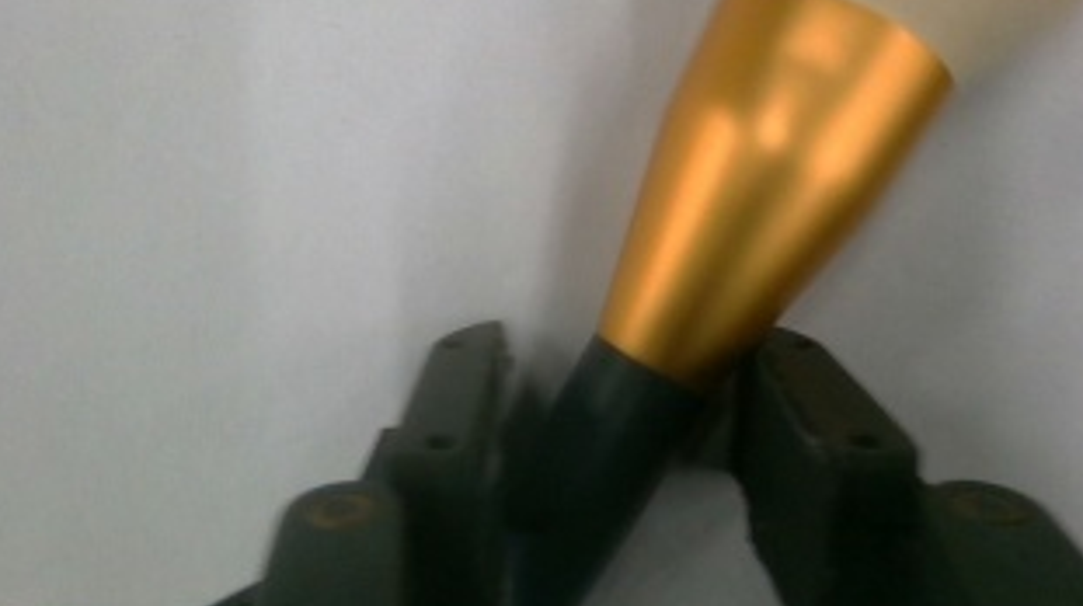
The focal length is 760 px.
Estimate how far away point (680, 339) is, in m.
0.083
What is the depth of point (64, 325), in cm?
10.6
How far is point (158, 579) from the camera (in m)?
0.110
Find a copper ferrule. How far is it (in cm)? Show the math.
Position in the image: (813, 85)
Endpoints: (669, 373), (853, 6)
Size in pixels = √((853 - 669)² + (373 - 6)²) = 411 px
Physical size ≈ 4.7 cm
Distance from the camera = focal length · physical size / size in pixels = 760 · 4.7 / 411 = 8.7 cm
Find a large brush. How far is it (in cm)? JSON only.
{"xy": [875, 8], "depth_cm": 8.6}
